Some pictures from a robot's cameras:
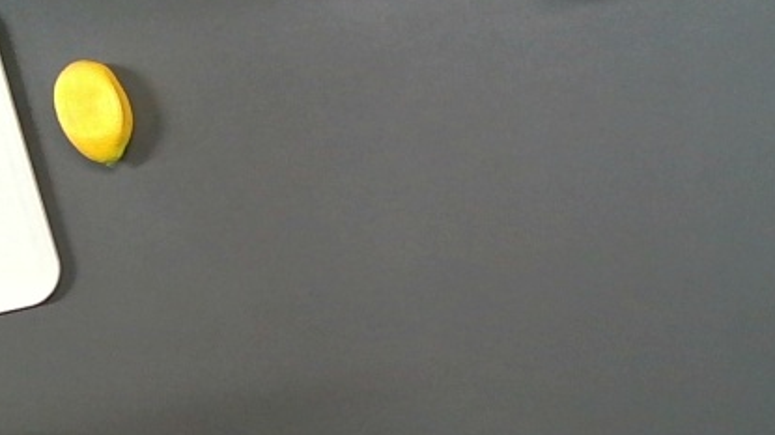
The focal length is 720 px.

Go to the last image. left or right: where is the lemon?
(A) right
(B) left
B
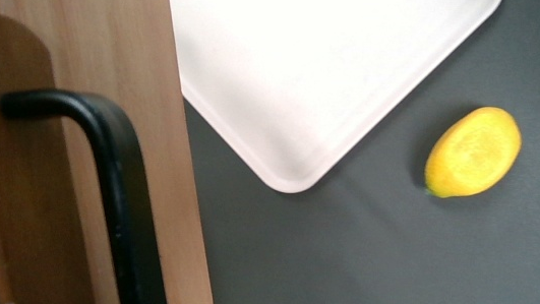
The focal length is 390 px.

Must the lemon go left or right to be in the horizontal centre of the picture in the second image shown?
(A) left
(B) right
A
